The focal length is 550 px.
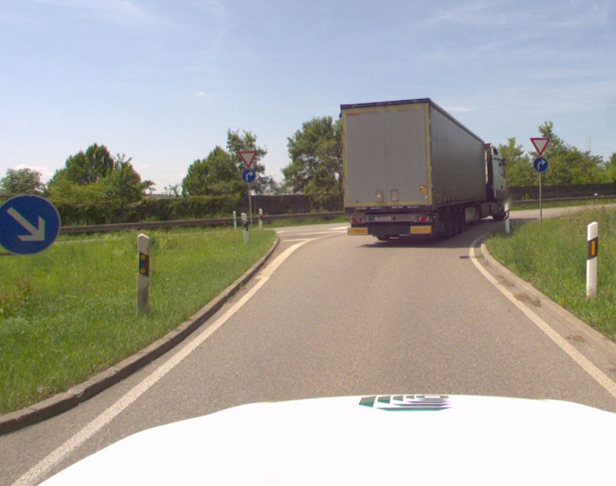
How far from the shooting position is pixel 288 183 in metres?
52.1

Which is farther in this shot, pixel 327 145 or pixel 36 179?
pixel 36 179

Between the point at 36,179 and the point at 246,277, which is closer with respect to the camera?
the point at 246,277

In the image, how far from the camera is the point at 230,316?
23.8ft

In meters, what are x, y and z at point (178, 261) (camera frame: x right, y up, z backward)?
(-2.58, -0.35, -12.15)

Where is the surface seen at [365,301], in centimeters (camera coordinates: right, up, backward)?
(84, -79, -771)

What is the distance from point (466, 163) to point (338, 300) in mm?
14184

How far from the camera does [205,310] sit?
286 inches

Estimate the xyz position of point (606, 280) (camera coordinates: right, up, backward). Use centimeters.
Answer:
(446, -58, -769)

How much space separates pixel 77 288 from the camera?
9.57 metres

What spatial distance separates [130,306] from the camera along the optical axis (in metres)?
7.25

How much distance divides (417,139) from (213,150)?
44.2m

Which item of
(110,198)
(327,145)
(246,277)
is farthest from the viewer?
(327,145)

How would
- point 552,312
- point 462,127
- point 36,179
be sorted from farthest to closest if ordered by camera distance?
point 36,179, point 462,127, point 552,312

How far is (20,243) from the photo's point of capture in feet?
19.8

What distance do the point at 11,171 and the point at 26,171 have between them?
1.25m

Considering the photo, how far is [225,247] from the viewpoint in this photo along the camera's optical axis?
14.8m

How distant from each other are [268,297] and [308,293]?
63 centimetres

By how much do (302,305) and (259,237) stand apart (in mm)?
10546

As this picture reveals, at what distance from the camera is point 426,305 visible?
7.21 m

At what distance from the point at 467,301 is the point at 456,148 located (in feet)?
39.4

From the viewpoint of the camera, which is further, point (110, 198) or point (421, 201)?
point (110, 198)

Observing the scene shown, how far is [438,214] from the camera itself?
1648cm
